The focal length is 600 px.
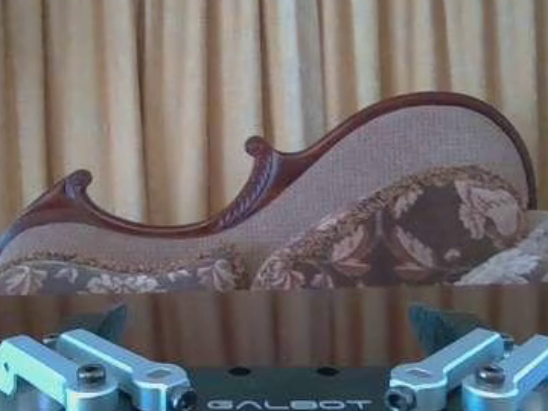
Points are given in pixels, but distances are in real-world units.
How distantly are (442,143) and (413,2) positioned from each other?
0.829m

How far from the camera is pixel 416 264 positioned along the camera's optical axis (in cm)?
151.3

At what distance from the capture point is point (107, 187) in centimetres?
237.9

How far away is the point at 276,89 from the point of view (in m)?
2.294

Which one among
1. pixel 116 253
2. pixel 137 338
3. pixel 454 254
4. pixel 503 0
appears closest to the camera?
pixel 137 338

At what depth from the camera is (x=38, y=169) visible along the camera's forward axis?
2358 millimetres

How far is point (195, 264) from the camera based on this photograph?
1649 mm

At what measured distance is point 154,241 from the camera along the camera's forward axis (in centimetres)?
179.2

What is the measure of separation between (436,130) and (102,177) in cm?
132.0

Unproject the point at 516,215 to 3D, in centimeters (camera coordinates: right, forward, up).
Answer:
(61.0, 153.4, -2.3)

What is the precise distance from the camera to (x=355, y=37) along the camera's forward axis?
2296 millimetres

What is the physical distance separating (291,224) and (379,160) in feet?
1.034

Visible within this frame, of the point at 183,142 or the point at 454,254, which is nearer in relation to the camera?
the point at 454,254

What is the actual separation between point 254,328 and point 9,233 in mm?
1554

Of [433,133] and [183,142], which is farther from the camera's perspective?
[183,142]

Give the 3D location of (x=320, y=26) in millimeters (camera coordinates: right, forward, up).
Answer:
(180, 2300, 698)

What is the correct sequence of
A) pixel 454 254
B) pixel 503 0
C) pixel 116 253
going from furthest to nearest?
pixel 503 0, pixel 116 253, pixel 454 254

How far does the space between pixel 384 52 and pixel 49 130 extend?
4.490 feet

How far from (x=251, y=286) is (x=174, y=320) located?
1.046m

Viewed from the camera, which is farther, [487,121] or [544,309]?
[487,121]

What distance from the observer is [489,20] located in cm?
228.5

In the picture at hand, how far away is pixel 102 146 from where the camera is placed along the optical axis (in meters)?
2.367

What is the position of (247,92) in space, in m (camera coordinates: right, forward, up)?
(-0.104, 2.293, 0.441)
